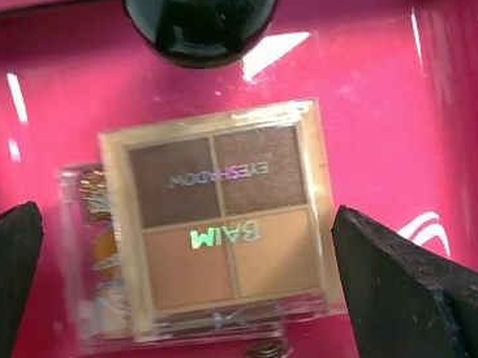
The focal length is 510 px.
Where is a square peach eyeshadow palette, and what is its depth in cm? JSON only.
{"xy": [220, 197], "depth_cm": 16.3}
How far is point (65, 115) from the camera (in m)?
0.18
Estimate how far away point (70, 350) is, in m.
0.18
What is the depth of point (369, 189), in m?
0.18
